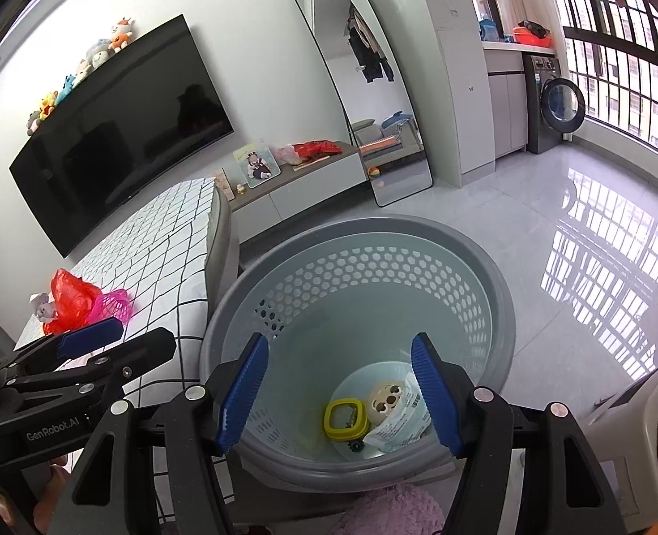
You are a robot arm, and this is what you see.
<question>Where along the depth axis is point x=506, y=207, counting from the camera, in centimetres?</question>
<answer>127.1 cm from the camera.</answer>
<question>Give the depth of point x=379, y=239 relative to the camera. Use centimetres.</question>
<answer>Estimated at 30.6 cm.</answer>
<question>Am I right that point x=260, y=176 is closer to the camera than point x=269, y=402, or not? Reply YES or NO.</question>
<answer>NO.</answer>
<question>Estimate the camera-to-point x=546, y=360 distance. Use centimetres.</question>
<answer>Depth: 66.6 cm.</answer>
